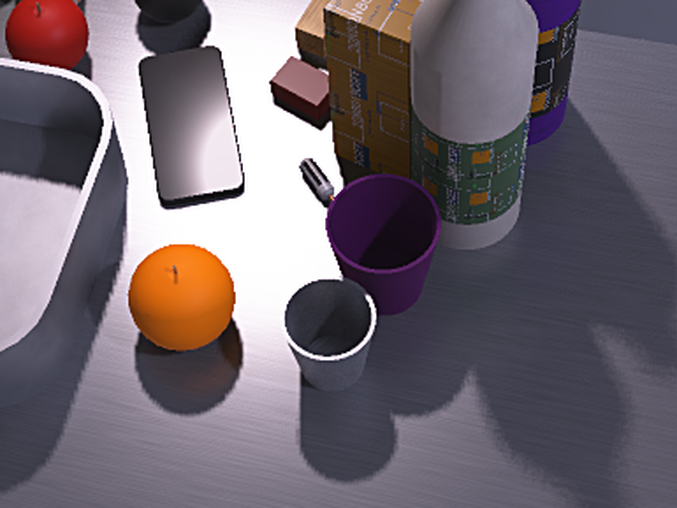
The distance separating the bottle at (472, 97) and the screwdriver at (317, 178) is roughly 0.24 m.
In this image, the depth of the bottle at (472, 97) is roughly 1.14 m.
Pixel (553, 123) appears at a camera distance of 1.36 m.
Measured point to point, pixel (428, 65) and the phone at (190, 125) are 0.32 m apart.
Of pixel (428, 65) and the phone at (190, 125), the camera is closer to pixel (428, 65).
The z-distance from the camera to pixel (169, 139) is 1.37 m.
